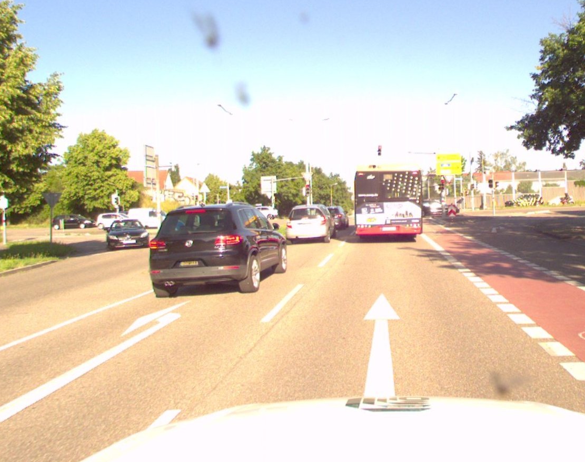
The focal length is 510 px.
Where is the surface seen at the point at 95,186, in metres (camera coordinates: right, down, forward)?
(-24.20, -5.82, 70.19)

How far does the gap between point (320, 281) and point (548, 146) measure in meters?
16.8

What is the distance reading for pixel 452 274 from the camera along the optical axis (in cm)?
1054

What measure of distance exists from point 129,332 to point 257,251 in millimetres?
3163

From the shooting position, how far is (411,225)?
60.8ft

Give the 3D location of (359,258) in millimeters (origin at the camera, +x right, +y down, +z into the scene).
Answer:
(1986, 756, 14308)

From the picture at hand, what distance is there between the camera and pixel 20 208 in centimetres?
7312

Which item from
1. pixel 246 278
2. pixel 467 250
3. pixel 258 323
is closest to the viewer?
pixel 258 323

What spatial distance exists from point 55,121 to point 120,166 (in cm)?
6051

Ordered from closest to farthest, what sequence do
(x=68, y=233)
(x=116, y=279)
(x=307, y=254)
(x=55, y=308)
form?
(x=55, y=308)
(x=116, y=279)
(x=307, y=254)
(x=68, y=233)

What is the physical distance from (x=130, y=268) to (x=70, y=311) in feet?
24.1

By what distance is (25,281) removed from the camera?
14921 mm

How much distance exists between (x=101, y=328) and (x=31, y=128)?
1191 cm

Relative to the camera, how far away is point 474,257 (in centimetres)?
1352

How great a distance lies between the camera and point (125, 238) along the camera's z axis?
2555 centimetres

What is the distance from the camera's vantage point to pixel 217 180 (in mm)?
82237

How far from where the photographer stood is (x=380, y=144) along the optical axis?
39.7 metres

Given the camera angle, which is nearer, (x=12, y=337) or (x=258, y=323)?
(x=258, y=323)

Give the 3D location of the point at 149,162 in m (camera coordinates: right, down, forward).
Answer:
(-11.22, -5.64, 44.48)

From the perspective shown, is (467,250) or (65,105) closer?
(467,250)

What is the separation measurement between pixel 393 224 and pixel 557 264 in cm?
774

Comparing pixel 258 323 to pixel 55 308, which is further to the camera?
pixel 55 308

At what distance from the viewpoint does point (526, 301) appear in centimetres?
735
